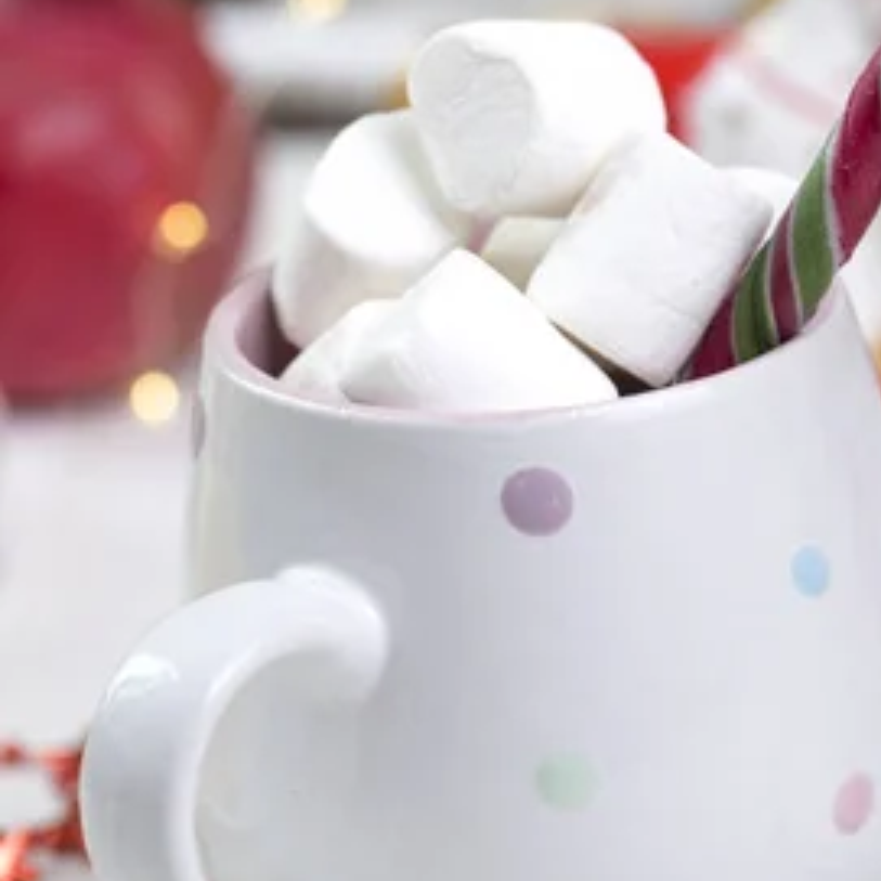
**Question:** How wide should I open the fingers to get around the pile of marshmallows in cm? Leave out the unit.
**Answer:** 6.6

**Question:** How long is the white marshmallow at (469, 349), measured along its longest visible side in cm? Leave out the unit.
**Answer:** 3.0

**Question:** How far from the camera would you say the pile of marshmallows is in cm? Leave out the unit.
**Answer:** 51.8

